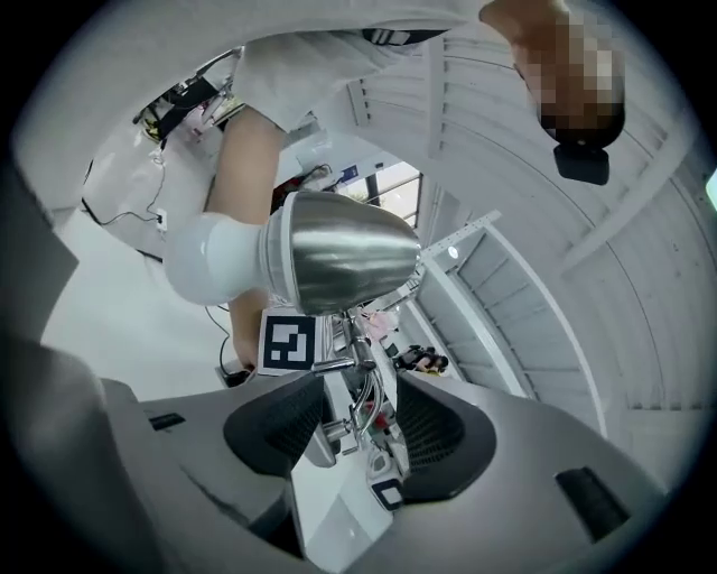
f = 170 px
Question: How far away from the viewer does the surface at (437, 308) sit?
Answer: 3.0 feet

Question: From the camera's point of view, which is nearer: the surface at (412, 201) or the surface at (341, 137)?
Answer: the surface at (341, 137)

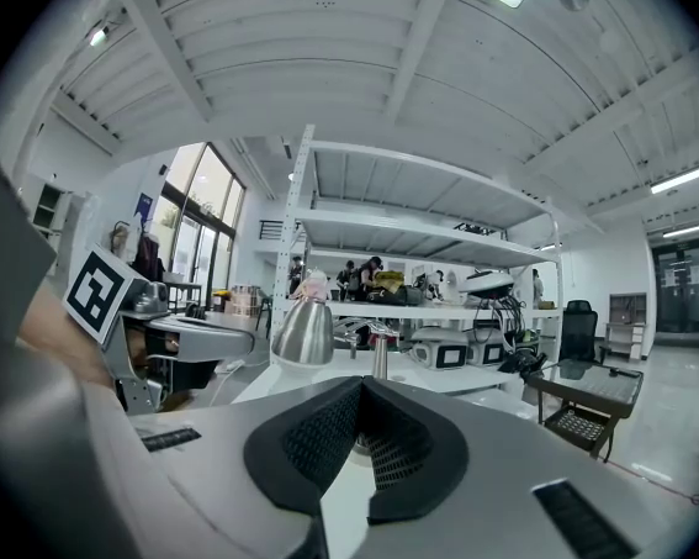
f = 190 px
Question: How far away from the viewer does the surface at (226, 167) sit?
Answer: 14.7 feet

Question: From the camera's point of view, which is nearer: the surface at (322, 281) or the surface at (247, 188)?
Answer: the surface at (322, 281)

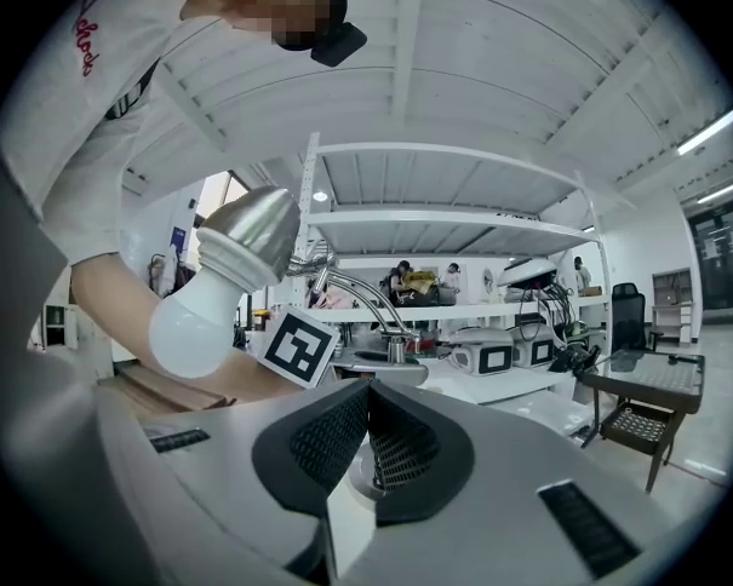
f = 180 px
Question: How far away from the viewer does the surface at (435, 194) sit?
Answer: 3.8 feet

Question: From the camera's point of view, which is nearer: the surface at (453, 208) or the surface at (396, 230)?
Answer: the surface at (396, 230)

